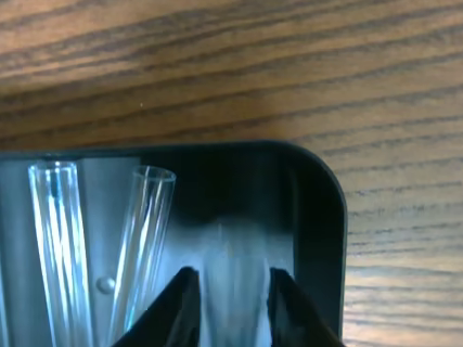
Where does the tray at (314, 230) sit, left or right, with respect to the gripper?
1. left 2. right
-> 2
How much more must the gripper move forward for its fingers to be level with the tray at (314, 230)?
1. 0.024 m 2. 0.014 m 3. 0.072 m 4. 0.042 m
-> 4
